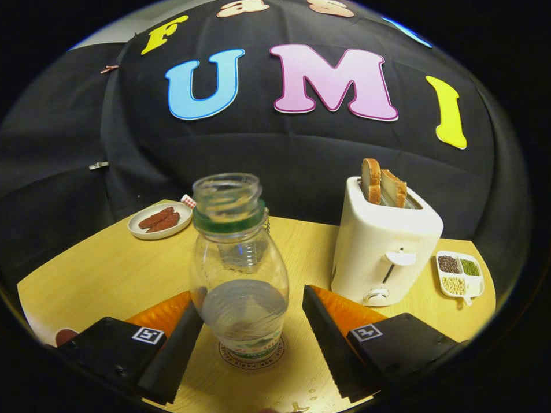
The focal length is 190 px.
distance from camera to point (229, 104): 478 mm
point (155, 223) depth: 449 mm
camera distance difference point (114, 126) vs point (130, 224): 173 mm
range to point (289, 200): 555 mm
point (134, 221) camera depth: 451 mm
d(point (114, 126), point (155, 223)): 717 mm
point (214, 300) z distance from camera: 85 mm
